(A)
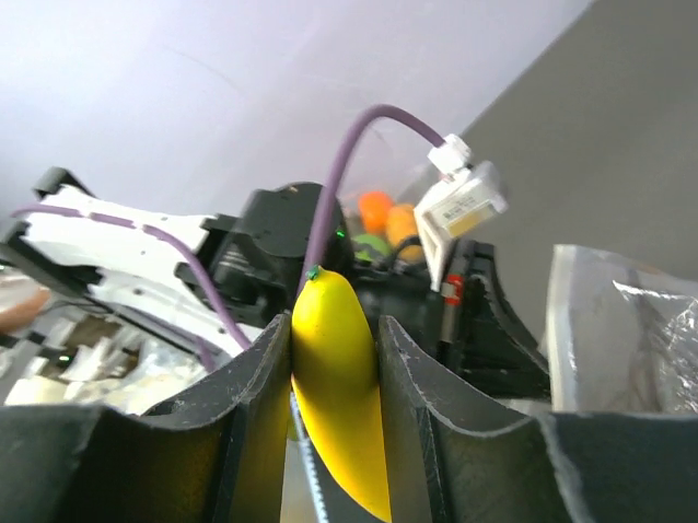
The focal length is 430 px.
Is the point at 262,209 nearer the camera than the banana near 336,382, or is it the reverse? banana near 336,382
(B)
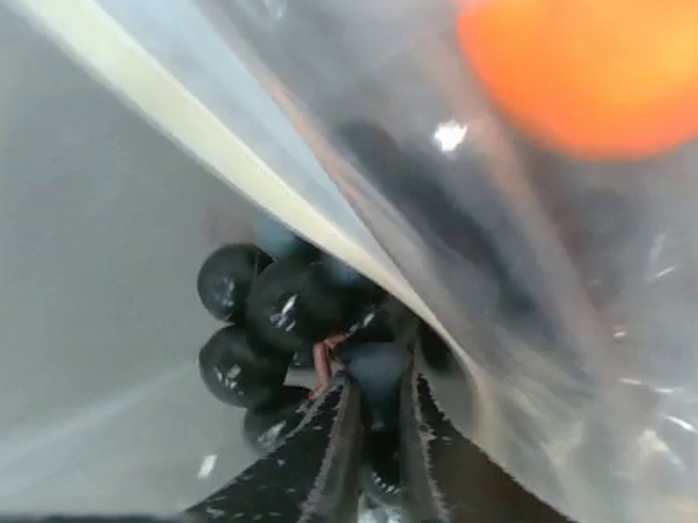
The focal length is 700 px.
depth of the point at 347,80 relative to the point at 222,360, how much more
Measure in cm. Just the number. 7.3
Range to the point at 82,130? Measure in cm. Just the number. 24.0
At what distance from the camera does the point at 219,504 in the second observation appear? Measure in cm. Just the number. 8.0
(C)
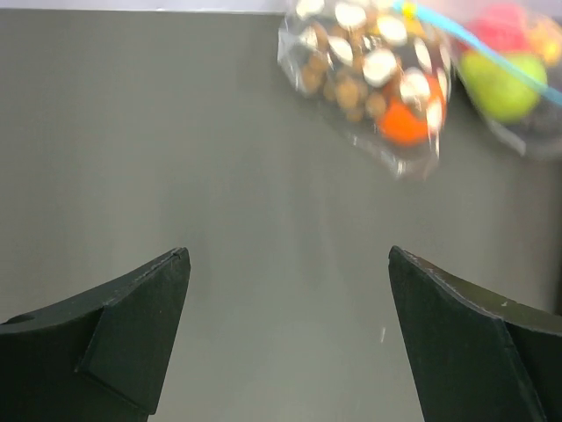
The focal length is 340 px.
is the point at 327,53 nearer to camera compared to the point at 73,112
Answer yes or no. Yes.
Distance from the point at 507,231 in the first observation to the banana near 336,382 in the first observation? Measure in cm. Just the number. 48.0
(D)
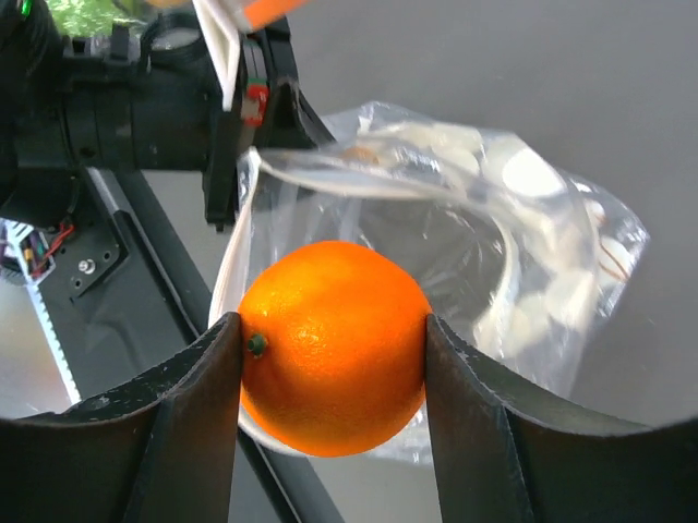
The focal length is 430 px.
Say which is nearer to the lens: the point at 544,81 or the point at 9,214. point at 544,81
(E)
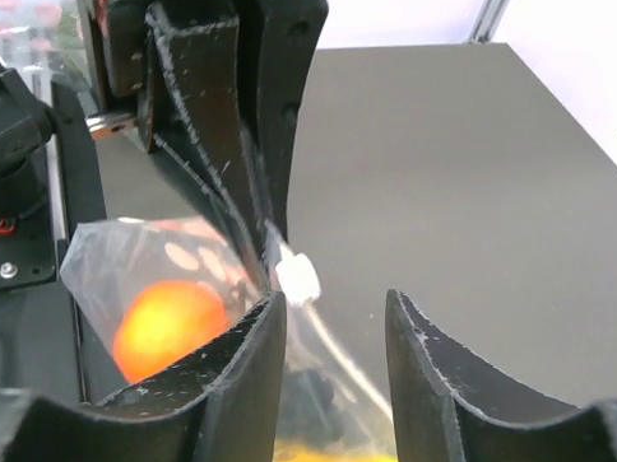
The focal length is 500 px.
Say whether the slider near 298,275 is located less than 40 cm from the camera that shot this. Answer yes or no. Yes.
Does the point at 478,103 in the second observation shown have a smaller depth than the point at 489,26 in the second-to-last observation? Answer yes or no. Yes.
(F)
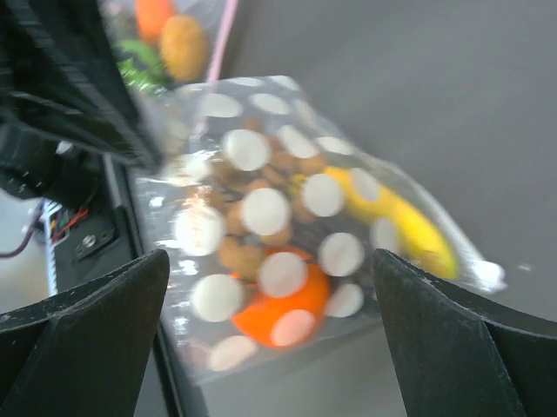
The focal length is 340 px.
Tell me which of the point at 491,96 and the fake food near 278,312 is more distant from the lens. point at 491,96
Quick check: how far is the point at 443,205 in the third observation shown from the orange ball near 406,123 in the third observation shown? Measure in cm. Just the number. 11.5
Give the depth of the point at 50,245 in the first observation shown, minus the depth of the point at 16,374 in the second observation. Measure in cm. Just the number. 14.0
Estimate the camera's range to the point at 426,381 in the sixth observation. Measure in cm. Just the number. 9.8
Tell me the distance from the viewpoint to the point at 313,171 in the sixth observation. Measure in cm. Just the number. 22.5
